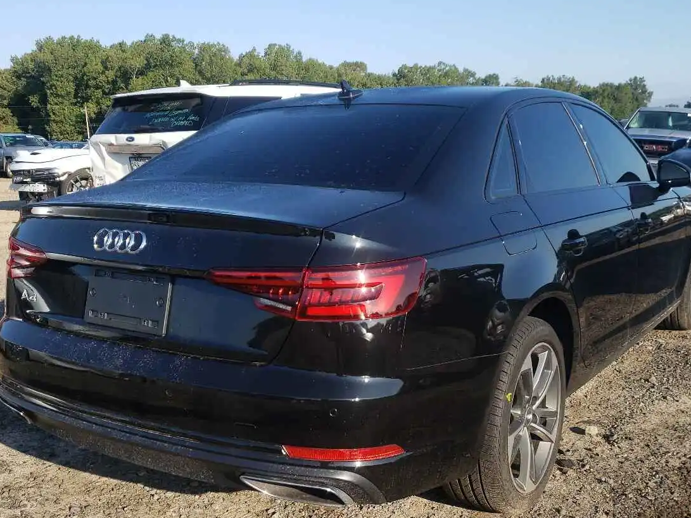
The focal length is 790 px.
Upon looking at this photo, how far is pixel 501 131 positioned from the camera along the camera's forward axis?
11.1 ft

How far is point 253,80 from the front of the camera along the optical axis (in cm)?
1035

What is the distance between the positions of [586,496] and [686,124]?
15180mm

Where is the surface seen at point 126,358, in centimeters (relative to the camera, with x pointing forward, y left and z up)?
(266, 73, -34)

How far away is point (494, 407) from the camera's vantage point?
112 inches

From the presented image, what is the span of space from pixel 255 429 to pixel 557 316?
1.56m

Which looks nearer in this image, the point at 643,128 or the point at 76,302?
the point at 76,302

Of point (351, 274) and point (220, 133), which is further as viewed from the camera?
point (220, 133)

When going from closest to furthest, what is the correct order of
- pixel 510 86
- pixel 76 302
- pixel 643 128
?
pixel 76 302 → pixel 510 86 → pixel 643 128

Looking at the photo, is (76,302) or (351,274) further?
(76,302)

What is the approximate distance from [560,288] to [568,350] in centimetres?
38

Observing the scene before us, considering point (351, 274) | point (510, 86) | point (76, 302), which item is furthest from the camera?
point (510, 86)

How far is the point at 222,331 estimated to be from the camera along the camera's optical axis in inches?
98.5

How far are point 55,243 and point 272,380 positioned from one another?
1077 mm

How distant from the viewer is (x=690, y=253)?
5.44 m

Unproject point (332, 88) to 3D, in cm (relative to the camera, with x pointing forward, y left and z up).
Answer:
(980, 16, 209)

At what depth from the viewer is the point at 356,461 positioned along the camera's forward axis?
2.43m

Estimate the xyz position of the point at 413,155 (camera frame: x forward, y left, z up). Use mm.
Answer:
(3056, -260, 397)

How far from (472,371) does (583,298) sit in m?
1.06

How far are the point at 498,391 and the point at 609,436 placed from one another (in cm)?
146

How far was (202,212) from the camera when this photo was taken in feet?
8.60

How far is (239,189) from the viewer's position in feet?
9.74

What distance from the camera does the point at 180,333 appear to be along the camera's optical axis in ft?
8.44
